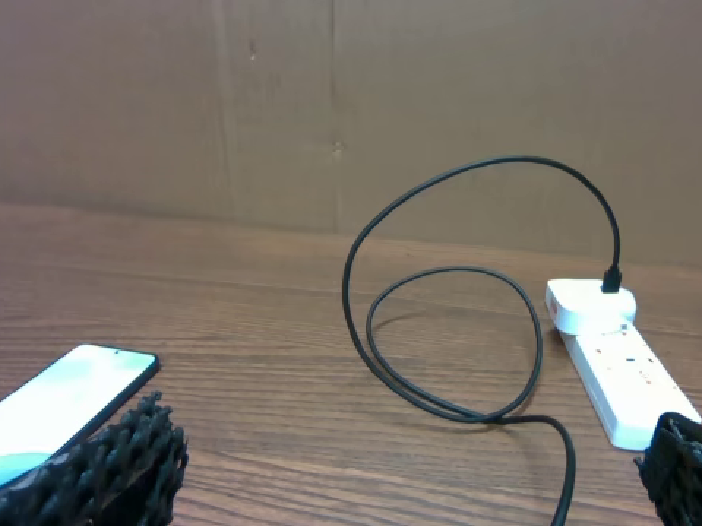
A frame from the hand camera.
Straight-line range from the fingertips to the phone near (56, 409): 346 mm.
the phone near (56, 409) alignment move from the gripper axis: 252 mm to the left; 156 mm down.
